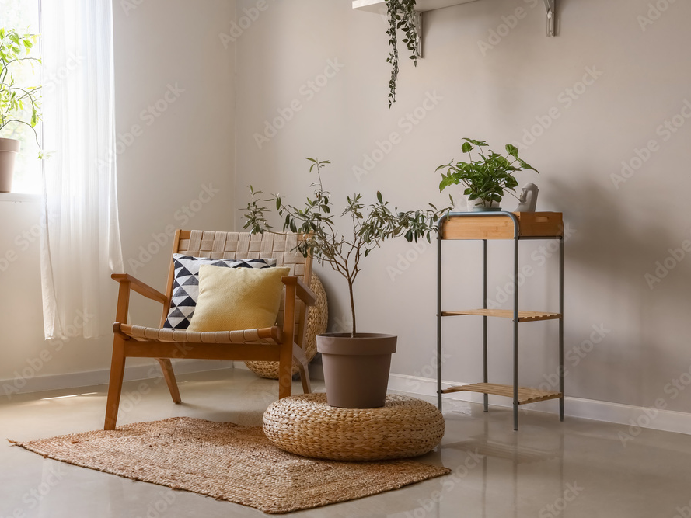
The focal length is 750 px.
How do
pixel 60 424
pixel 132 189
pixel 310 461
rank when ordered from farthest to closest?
pixel 132 189 → pixel 60 424 → pixel 310 461

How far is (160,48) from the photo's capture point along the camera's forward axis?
4083 mm

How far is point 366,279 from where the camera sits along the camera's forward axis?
3.79 meters

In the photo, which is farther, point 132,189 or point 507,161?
point 132,189

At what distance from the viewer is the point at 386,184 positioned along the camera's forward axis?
368 centimetres

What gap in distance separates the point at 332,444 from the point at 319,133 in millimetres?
2107

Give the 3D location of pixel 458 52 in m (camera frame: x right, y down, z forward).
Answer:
(0.51, -0.94, 3.42)

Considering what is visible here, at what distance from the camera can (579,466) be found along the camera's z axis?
91.3 inches

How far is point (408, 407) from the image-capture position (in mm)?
2409

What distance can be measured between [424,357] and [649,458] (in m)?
1.32

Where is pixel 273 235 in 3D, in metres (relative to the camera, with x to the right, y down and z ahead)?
(-0.31, -0.10, 3.28)

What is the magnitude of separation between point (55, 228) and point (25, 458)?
4.72ft

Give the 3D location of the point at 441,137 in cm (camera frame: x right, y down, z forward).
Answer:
(44, -56, 347)

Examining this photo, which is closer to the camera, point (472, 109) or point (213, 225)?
point (472, 109)

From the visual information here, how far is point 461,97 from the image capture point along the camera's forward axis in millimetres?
3406

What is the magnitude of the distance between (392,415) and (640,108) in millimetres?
1553

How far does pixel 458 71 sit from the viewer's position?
342 cm

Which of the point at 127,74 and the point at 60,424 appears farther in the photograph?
the point at 127,74

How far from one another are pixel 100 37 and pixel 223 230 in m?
1.26

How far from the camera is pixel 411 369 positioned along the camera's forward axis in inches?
143

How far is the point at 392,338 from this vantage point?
2.44m

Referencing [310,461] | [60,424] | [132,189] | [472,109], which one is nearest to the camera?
[310,461]

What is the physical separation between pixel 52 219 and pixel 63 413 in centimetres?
96
